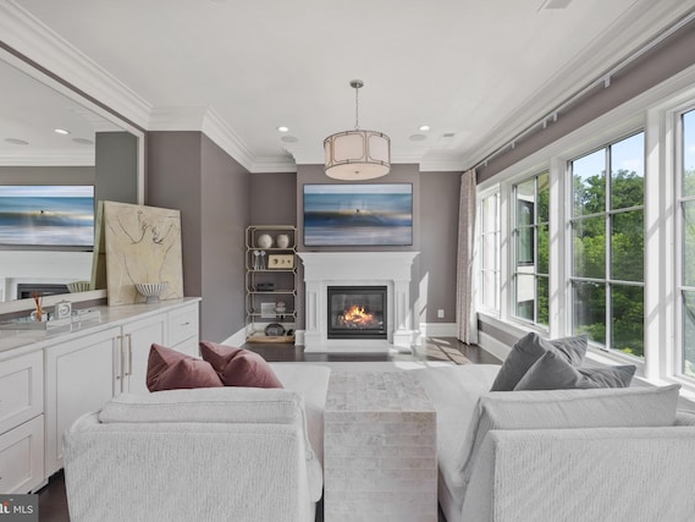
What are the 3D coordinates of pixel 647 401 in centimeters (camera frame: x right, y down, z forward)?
(99, 46, 115)

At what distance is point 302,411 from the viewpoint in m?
1.15

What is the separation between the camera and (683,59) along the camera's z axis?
6.59 feet

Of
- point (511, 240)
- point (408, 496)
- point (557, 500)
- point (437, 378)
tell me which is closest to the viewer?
point (557, 500)

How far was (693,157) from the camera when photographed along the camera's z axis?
2109mm

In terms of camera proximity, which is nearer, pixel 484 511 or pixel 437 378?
pixel 484 511

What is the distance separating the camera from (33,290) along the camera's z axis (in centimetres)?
236

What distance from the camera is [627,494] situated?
1.07 meters

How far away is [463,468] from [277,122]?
373 cm

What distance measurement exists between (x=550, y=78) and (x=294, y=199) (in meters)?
3.62

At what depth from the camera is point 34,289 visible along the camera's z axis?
7.79ft

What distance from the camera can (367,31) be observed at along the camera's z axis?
93.2 inches

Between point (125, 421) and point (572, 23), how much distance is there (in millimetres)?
3233

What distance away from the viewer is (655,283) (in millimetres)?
2282

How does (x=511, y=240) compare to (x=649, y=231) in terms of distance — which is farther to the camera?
(x=511, y=240)

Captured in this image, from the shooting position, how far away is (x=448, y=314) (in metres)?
5.41

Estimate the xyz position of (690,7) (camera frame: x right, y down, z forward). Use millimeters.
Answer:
(1853, -1366, 1895)

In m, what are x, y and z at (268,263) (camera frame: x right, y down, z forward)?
(-1.22, 0.04, 5.31)

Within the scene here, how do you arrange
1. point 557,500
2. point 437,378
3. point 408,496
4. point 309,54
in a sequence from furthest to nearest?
point 309,54
point 437,378
point 408,496
point 557,500

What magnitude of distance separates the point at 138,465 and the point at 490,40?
122 inches

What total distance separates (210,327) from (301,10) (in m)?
3.19

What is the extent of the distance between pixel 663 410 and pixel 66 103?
3907 mm

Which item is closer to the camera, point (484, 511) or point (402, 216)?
point (484, 511)
